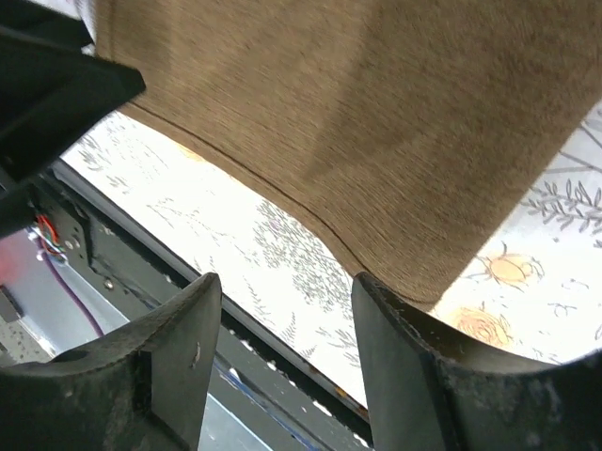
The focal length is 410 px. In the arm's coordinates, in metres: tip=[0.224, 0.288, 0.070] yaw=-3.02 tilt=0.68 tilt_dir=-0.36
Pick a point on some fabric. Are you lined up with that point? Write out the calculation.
Fabric: at (388, 110)
Going straight down, the gripper lands at: (357, 216)
Error right in the picture: about 0.008 m
Error up in the picture: about 0.049 m
Picture right, in the arm's axes = (cos(yaw), sin(yaw)) = (cos(-3.02), sin(-3.02)) = (-0.993, -0.121)
Picture up, in the arm's axes = (-sin(yaw), cos(yaw)) = (0.121, -0.993)
Move = error right * picture right + error up * picture up = 0.008 * (-0.993, -0.121) + 0.049 * (0.121, -0.993) = (-0.002, -0.050) m
Goal = tip + move = (0.224, 0.288) + (-0.002, -0.050) = (0.222, 0.238) m
Length of the move = sqrt((-0.002)^2 + (-0.050)^2) = 0.050 m
Lined up (within 0.02 m)? 0.050 >= 0.02, so no
